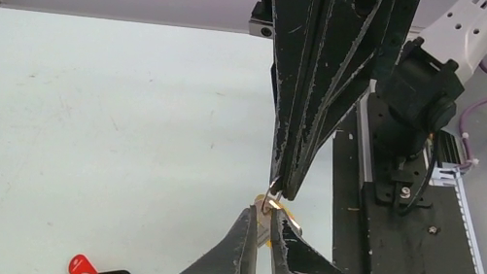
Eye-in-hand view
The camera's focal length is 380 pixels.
- Hey, is the red key seen at (81,266) within 100 mm of your fingertips right now?
- nope
